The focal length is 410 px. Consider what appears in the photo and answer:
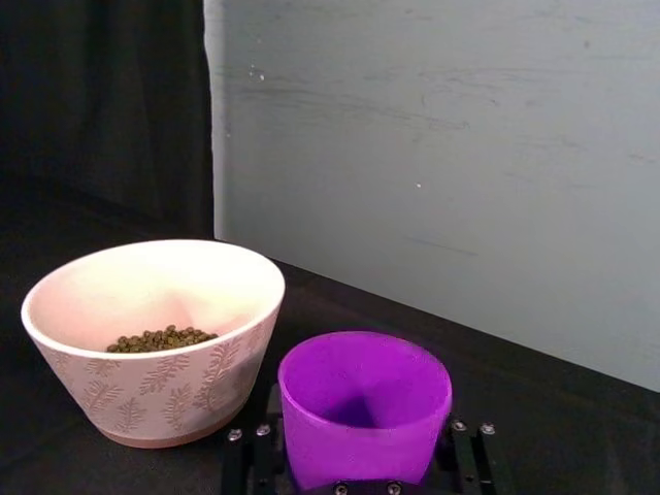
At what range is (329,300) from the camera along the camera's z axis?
0.38 m

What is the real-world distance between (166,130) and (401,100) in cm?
44.6

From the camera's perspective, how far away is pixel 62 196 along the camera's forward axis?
1.964 ft

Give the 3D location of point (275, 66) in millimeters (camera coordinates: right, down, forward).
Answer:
(-95, -324, 721)

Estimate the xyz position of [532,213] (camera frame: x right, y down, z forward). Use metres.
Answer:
(0.292, -0.049, 0.582)

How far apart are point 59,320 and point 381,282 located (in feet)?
1.91

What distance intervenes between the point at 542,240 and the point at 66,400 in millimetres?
590

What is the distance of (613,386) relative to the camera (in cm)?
29.8

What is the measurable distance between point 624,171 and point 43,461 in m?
0.64

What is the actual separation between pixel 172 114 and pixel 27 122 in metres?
0.24

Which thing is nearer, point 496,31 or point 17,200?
point 496,31

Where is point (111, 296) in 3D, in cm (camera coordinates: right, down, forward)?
(-14.1, 3.1, 26.2)

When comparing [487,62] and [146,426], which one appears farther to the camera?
[487,62]

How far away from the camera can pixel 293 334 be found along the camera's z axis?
13.00 inches

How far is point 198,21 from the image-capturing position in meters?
0.72

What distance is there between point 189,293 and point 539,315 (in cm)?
54.4

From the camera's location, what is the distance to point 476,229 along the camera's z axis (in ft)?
2.07

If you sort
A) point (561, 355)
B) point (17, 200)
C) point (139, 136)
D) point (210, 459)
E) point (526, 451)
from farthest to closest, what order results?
1. point (139, 136)
2. point (561, 355)
3. point (17, 200)
4. point (526, 451)
5. point (210, 459)

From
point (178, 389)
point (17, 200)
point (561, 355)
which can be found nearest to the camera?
point (178, 389)

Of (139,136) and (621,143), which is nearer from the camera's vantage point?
(621,143)

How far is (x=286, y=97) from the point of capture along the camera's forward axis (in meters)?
0.73

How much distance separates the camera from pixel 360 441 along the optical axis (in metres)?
0.11

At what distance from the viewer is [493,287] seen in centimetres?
64.6
